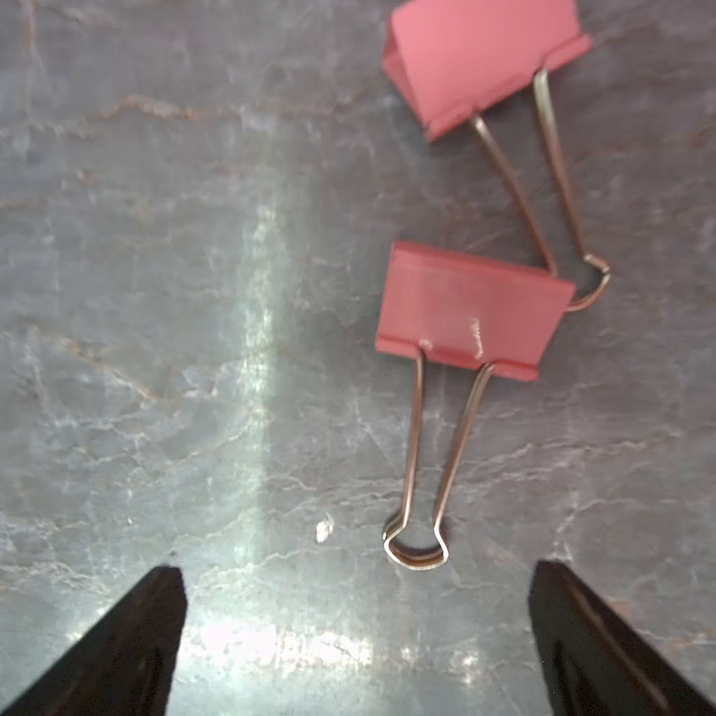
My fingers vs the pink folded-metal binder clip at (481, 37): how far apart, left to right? Right: 1.4 in
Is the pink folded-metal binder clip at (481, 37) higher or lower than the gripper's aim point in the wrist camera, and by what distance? Up: 4.2 in
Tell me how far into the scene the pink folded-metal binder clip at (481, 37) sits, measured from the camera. 4.7 in
